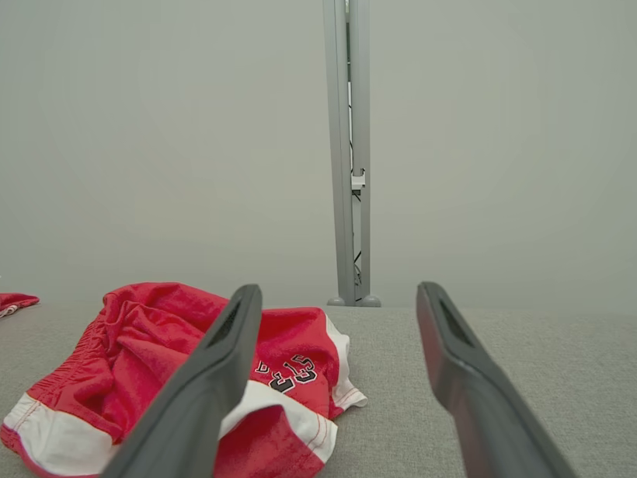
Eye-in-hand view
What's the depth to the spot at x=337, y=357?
28.6 cm
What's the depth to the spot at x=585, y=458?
23.7 cm
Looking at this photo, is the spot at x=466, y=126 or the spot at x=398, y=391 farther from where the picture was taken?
The spot at x=466, y=126
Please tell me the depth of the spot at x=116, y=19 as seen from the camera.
69.5 cm
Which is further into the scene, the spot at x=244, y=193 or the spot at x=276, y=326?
The spot at x=244, y=193
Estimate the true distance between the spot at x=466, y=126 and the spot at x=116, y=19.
63.7 cm
